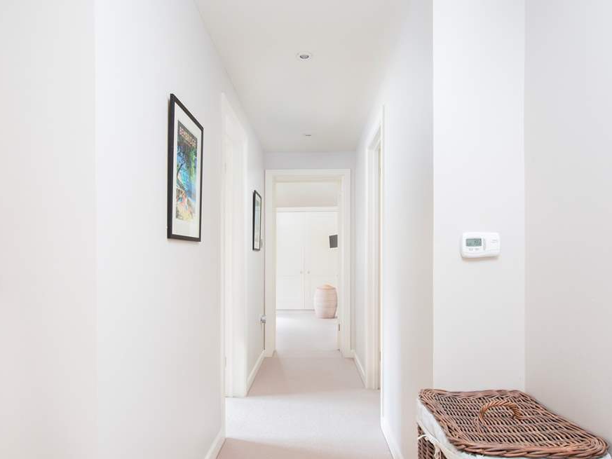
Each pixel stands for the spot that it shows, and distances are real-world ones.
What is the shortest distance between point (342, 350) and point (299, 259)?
158 inches

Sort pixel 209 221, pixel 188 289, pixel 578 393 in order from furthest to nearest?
pixel 209 221
pixel 188 289
pixel 578 393

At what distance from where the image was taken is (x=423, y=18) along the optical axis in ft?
6.47

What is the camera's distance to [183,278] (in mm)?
2080

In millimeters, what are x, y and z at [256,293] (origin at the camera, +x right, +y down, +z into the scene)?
(-482, 622, 4689)

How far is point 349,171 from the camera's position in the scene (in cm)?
544

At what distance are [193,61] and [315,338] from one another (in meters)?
4.85

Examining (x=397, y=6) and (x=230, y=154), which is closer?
(x=397, y=6)

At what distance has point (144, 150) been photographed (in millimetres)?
1622

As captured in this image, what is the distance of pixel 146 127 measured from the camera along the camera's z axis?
5.36 ft

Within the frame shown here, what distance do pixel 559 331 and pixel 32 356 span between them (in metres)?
1.56

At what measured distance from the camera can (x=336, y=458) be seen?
2.71 m

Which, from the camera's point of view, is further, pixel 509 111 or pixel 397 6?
pixel 397 6

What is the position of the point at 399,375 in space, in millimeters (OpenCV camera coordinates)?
(488, 769, 2569)

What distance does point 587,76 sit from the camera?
4.71 ft

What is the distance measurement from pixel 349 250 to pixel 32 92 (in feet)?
14.2

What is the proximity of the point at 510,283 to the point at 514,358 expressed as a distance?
276 mm

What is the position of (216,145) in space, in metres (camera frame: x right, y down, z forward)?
(-0.51, -0.48, 2.78)

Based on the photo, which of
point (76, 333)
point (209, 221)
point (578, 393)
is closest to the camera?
point (76, 333)

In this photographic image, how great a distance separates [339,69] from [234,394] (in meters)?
2.60

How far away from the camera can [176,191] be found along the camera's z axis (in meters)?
1.93

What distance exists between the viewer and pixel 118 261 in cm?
138

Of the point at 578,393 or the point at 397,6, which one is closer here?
the point at 578,393
